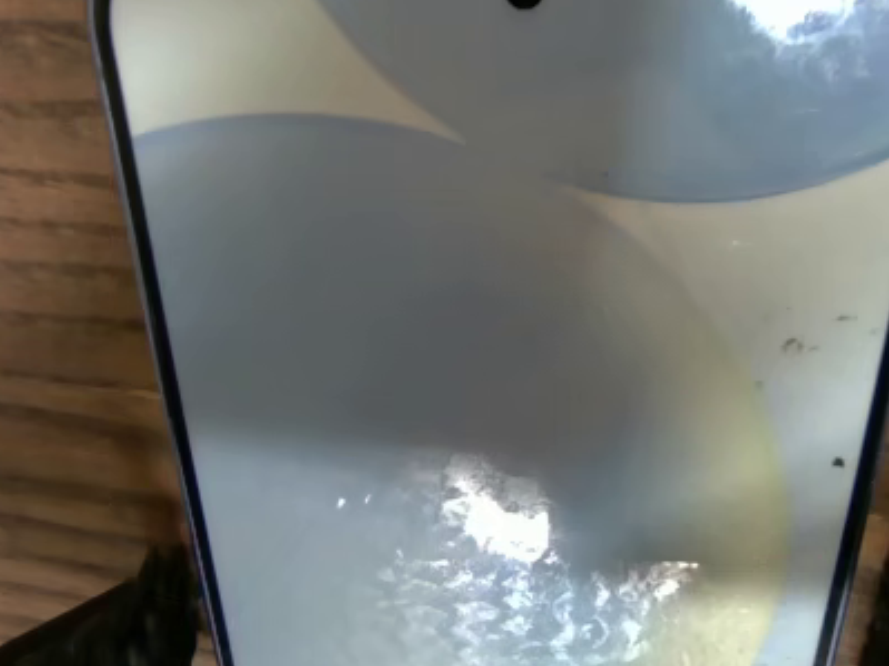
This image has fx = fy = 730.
What do the fingertips have to move, sideways, up/down and forward/back, to reach the phone at column 533, row 183 in meters? Return JSON. Count left and up and forward as positive.
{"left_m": 0.000, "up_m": 0.055, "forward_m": 0.004}
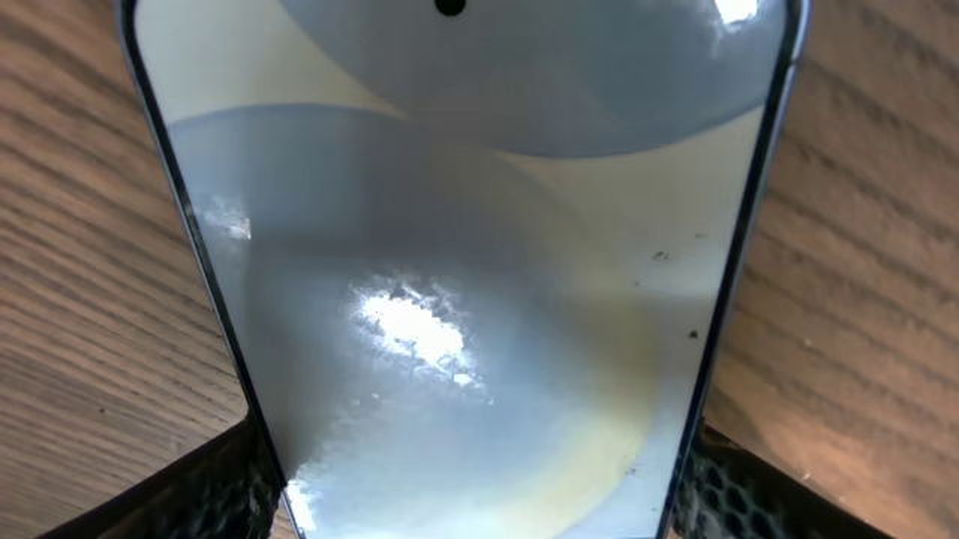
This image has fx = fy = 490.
What do the fingertips have to move, sideways, up/down and forward/back, to reach the phone at column 468, row 166 in meters? Return JSON. Use signs: + is left and up and forward.
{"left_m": 0.001, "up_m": 0.056, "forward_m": -0.006}
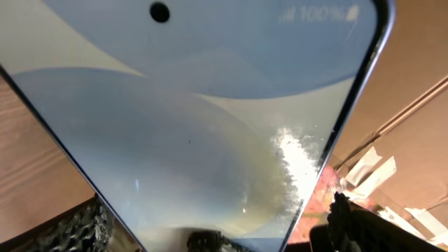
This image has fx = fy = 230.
What do the fingertips have to move, sideways, up/down and forward/back, to reach the phone at column 190, row 95 in meters? Return JSON. Count left and up and forward as positive.
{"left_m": 0.008, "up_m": 0.054, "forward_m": -0.015}
